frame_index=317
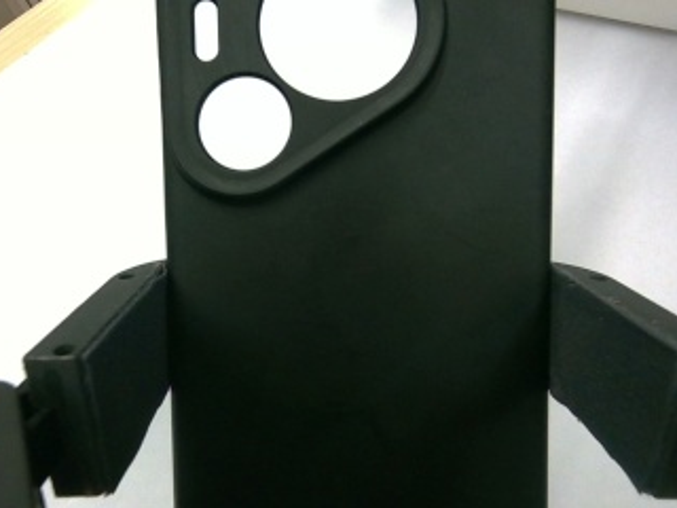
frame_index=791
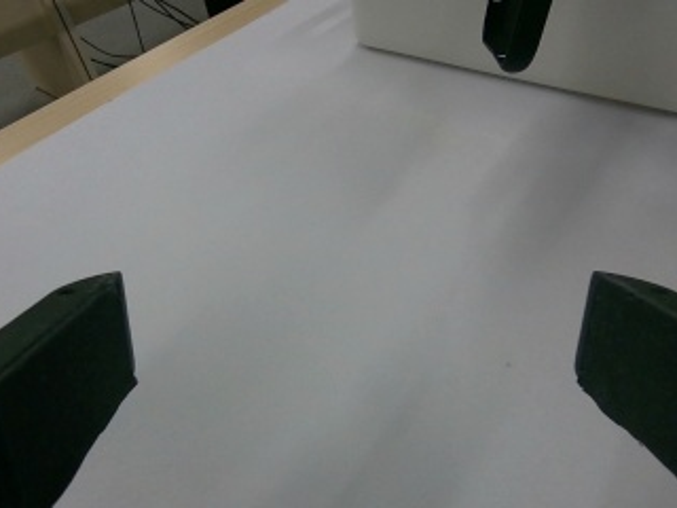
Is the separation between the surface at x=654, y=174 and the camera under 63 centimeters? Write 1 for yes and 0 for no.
1
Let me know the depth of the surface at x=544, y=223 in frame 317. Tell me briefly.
It's about 8.4 centimeters away.
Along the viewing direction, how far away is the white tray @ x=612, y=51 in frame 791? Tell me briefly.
Roughly 29.0 centimeters.
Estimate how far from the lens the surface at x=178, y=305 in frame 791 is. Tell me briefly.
I'd estimate 22.5 centimeters.
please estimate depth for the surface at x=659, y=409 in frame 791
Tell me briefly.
It's about 7.8 centimeters away.
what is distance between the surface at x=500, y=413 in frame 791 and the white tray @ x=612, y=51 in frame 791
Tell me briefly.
Straight line: 24.2 centimeters.
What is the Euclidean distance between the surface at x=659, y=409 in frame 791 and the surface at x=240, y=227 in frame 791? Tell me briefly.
It comes to 21.7 centimeters.
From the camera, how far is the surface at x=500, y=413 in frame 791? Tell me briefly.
18.1 centimeters, roughly.
